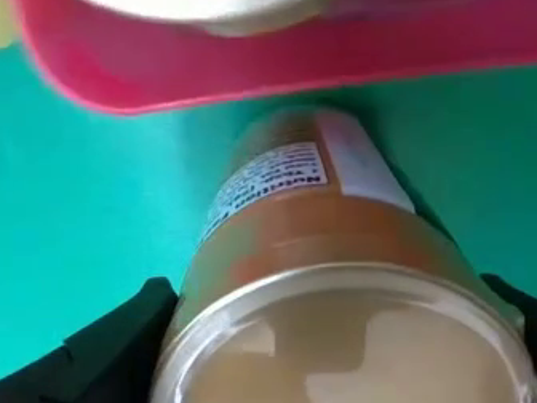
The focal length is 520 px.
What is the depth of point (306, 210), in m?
0.089
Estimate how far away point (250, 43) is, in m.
0.148
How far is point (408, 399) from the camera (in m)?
0.078
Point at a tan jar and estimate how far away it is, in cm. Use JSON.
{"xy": [341, 387], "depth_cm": 7.8}
